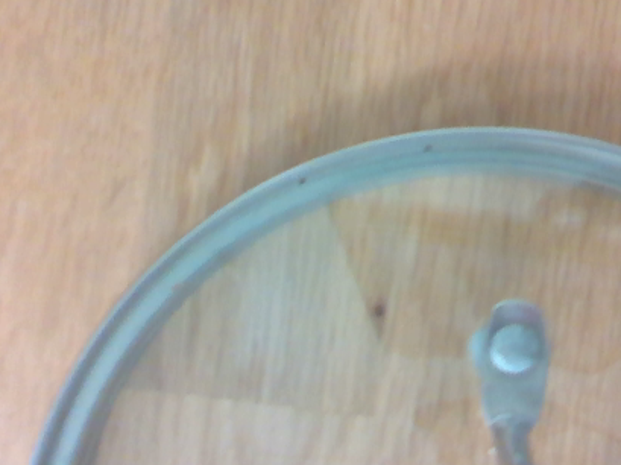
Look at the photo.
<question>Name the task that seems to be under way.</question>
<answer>Possibly handling a glass lid</answer>
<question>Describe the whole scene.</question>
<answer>A round, clear lid with a grey-green rim lies over a light wooden surface, with only part of it in view. A grey handle fitting with a round rivet is attached to it at the lower right. The image is somewhat blurry, and there are faint reflections in the clear part.</answer>
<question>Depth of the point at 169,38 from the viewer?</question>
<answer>191 mm</answer>
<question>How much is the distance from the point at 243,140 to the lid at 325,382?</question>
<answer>52 mm</answer>
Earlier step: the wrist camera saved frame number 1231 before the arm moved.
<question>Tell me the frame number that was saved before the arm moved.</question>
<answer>The saved frame number was 1231.</answer>
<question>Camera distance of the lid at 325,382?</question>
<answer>186 mm</answer>
